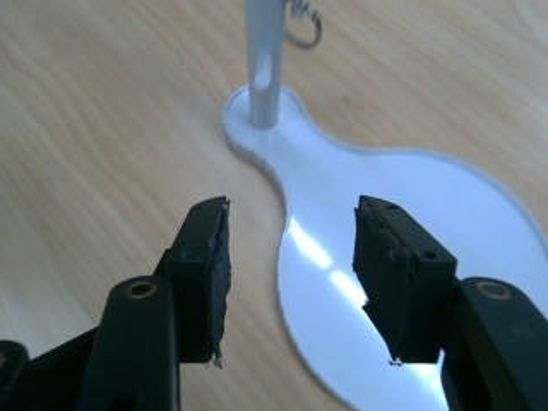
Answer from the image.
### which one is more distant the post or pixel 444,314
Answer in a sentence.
Out of the post and pixel 444,314, the one further from the camera is the post.

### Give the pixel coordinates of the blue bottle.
I don't see any blue bottle in this image.

